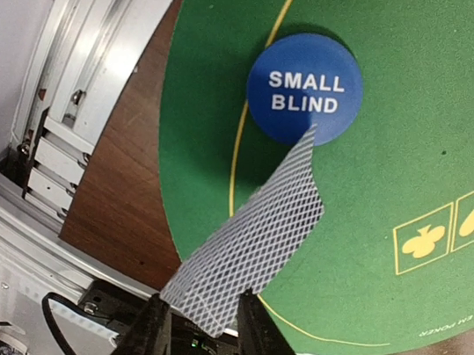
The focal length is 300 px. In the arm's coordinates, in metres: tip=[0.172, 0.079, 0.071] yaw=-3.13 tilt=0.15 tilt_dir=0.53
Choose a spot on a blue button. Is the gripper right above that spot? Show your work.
Blue button: pixel (304, 82)
Spot straight below the gripper: (221, 196)
Error right in the picture ~ 0.032 m
Error up in the picture ~ 0.063 m
Picture right, in the arm's axes = (cos(yaw), sin(yaw)) = (cos(-3.13), sin(-3.13)) = (-1.000, -0.012)
Picture up, in the arm's axes = (-sin(yaw), cos(yaw)) = (0.012, -1.000)
Move = error right * picture right + error up * picture up = 0.032 * (-1.000, -0.012) + 0.063 * (0.012, -1.000) = (-0.031, -0.063) m
New position = tip + move = (0.172, 0.079) + (-0.031, -0.063) = (0.141, 0.016) m
Length of the move = sqrt((-0.031)**2 + (-0.063)**2) = 0.070 m
Lined up (within 0.02 m)? 0.070 >= 0.02, so no
